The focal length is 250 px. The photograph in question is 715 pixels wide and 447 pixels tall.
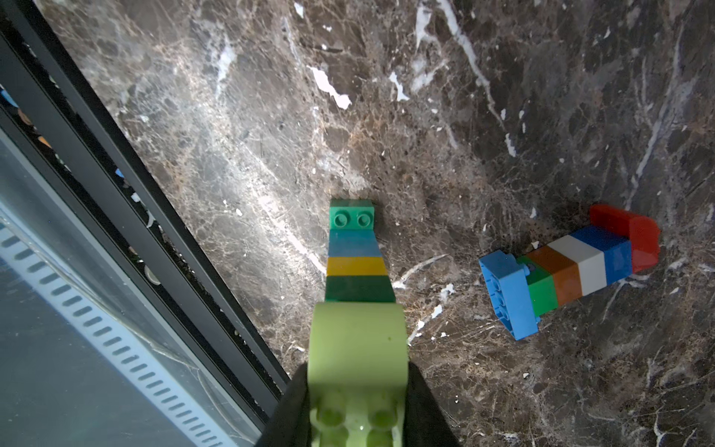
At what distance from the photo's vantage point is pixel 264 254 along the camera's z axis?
0.20 meters

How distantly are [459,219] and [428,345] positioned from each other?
0.407 feet

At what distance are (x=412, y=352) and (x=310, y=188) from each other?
181 millimetres

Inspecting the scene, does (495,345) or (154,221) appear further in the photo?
(495,345)

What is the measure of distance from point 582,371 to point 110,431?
0.51m

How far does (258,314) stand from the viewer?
0.732ft

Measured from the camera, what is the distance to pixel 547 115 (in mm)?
178

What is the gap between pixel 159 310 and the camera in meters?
0.21

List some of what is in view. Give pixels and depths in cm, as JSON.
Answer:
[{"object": "red-capped column", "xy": [572, 271], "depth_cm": 18.8}]

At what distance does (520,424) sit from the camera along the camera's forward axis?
302 mm

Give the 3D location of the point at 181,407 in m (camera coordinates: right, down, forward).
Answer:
(-0.174, 0.168, 0.253)

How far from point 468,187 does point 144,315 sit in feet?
0.94

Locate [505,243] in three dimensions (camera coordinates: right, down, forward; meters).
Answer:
(0.129, 0.011, 0.213)

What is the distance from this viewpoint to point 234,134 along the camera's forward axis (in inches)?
6.69

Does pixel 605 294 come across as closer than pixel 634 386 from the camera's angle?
Yes

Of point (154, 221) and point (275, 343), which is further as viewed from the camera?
point (275, 343)

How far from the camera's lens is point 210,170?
17.8 centimetres

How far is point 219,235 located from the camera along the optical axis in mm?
195
